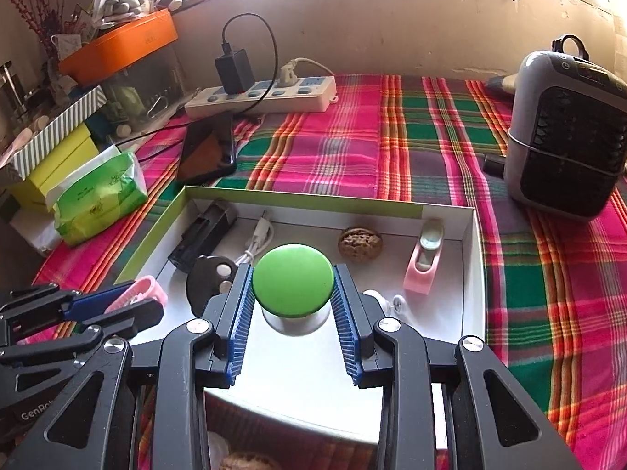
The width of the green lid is 3.2 cm.
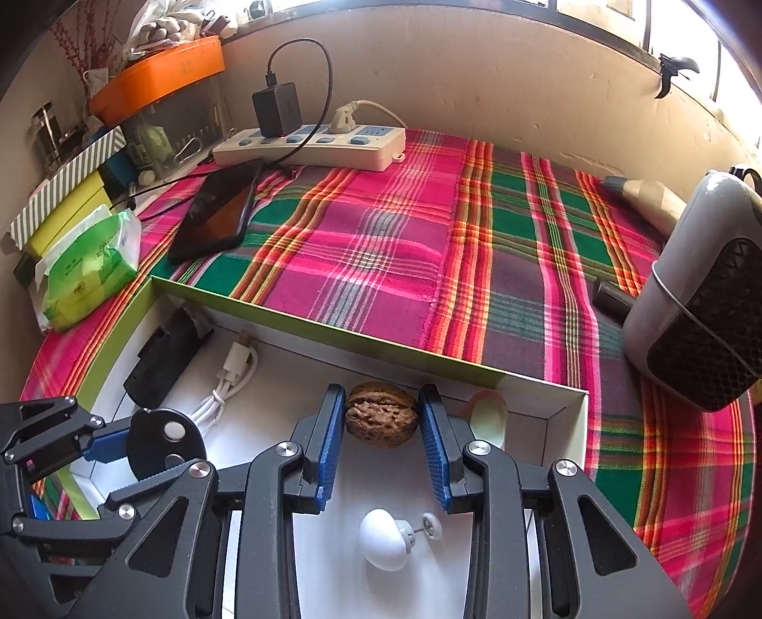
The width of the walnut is 2.9 cm.
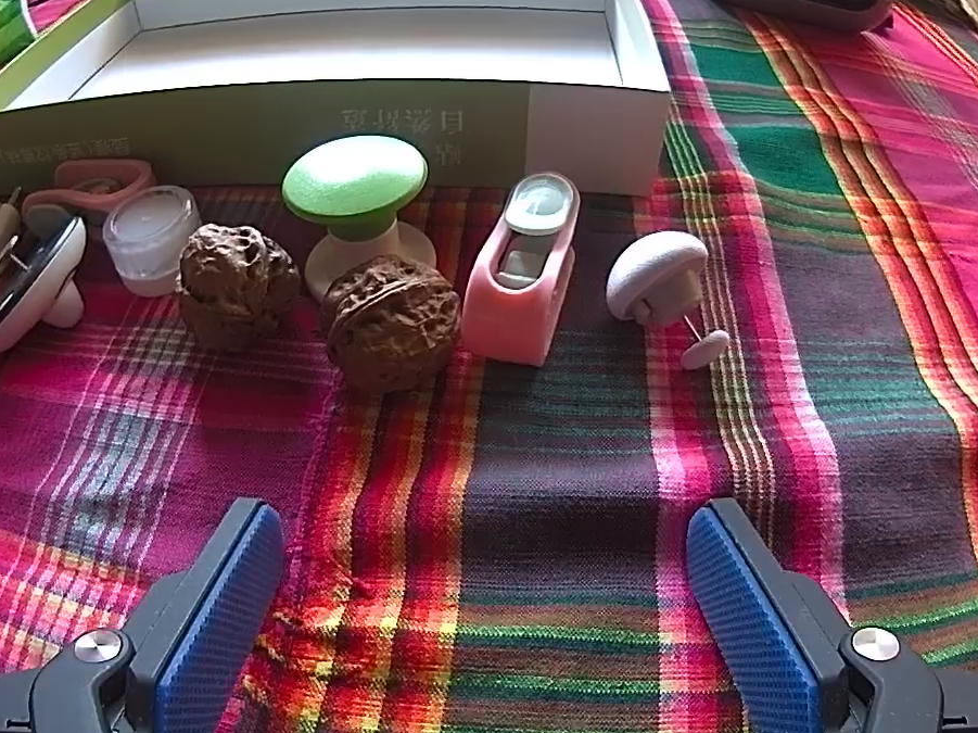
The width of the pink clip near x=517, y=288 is 2.0 cm.
